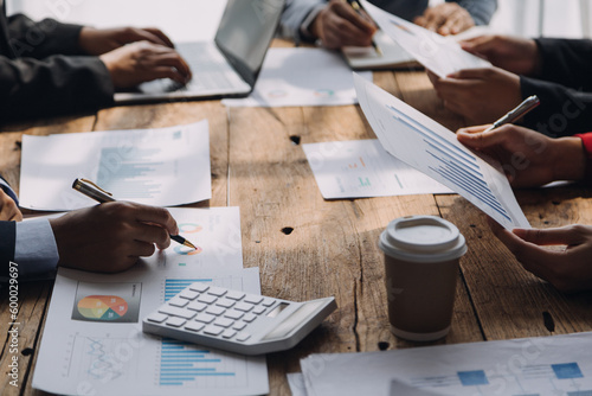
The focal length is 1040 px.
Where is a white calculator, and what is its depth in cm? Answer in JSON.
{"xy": [237, 320], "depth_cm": 108.0}
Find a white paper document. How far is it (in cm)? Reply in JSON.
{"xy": [117, 167], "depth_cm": 146.5}
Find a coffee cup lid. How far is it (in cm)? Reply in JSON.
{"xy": [422, 240], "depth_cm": 102.6}
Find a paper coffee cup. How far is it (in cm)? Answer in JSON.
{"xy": [420, 275], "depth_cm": 102.8}
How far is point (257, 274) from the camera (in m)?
1.190
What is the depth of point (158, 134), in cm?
159.3
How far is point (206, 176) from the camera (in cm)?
144.1
